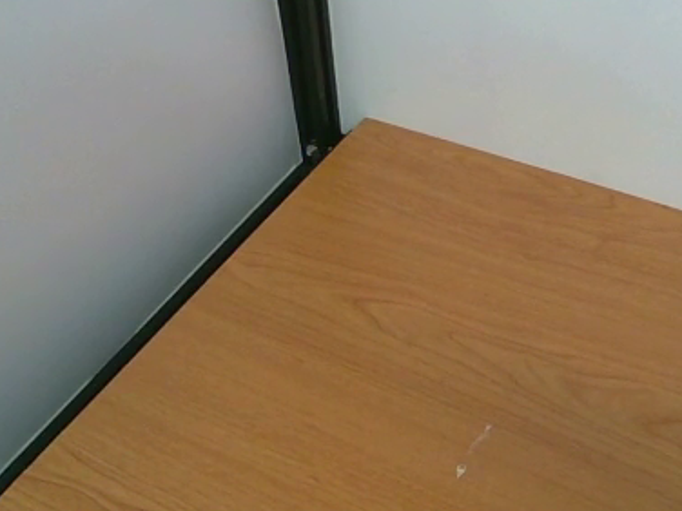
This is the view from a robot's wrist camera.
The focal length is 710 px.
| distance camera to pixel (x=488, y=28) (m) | 0.53 |
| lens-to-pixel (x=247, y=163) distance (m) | 0.62 |
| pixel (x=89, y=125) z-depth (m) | 0.47 |
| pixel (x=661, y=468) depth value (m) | 0.38 |
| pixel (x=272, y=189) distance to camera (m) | 0.66 |
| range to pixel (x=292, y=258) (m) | 0.53 |
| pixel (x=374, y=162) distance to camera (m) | 0.60 |
